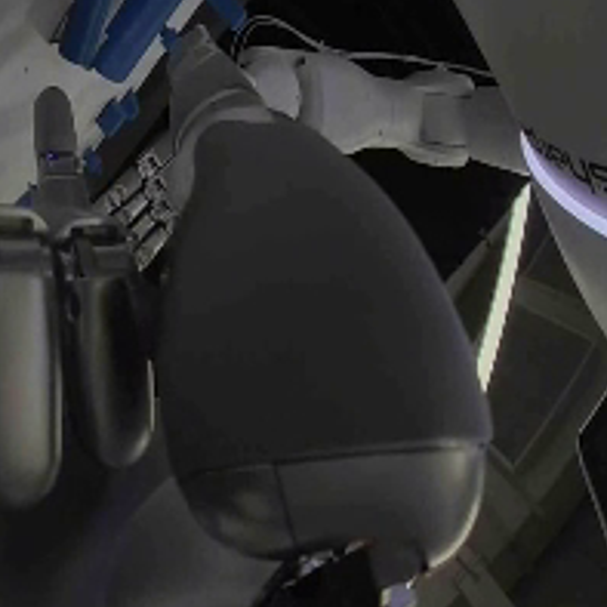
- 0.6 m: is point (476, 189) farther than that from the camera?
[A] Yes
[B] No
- [A] Yes
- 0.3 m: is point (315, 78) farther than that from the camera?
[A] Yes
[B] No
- [A] Yes
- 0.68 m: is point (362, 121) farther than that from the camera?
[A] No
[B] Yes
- [A] No
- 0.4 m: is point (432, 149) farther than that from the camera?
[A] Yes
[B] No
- [A] Yes
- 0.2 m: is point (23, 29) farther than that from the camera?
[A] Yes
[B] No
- [B] No
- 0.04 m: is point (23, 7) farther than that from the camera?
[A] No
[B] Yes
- [B] Yes
